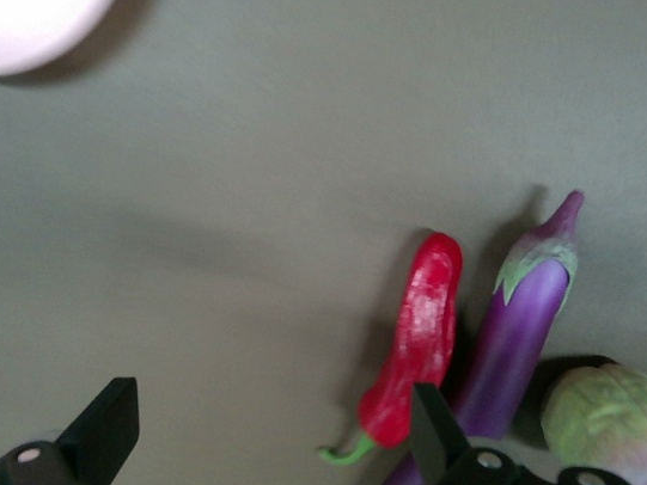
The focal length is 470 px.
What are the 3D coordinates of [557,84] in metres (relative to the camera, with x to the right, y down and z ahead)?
(0.135, -0.092, 0.270)

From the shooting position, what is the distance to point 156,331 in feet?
1.027

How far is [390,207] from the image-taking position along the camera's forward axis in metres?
0.290

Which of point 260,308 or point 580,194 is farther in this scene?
point 260,308

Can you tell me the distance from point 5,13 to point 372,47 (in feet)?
0.706

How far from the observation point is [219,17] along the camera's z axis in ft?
0.873

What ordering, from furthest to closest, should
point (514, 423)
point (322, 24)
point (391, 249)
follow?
point (514, 423) → point (391, 249) → point (322, 24)

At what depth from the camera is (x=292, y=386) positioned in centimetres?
32.0

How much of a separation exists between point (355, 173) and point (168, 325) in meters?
0.162

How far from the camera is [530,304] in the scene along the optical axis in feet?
0.869

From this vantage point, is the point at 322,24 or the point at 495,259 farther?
the point at 495,259

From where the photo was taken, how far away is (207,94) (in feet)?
0.907

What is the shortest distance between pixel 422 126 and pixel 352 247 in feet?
0.282

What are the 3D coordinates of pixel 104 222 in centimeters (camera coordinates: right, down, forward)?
(-14.3, -1.3, 29.7)

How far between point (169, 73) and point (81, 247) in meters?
0.129

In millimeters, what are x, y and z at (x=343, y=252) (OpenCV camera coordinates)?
(13, 6, 297)

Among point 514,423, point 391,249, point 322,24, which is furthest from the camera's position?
point 514,423

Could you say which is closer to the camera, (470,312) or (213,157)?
(213,157)

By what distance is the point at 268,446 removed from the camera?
33.0 cm

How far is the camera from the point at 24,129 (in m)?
0.284

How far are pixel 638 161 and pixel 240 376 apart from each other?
0.283 m

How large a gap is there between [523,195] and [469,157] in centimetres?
4.1

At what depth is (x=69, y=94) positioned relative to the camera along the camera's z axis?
27.8cm
